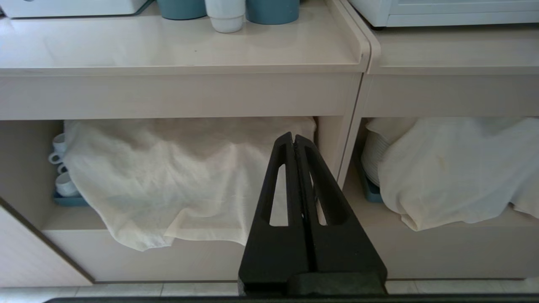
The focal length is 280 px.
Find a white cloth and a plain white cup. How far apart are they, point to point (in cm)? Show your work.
White cloth: pixel (167, 174), depth ~ 74.1 cm
Plain white cup: pixel (66, 188), depth ~ 80.0 cm
Difference across the image ~ 32.5 cm
Depth difference = 80.0 - 74.1 = 5.9 cm
Total distance = sqrt(difference across the image**2 + depth difference**2) = sqrt(32.5**2 + 5.9**2) = 33.0 cm
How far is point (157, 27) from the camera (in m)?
0.563
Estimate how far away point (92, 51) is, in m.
0.472
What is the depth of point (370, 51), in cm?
42.0
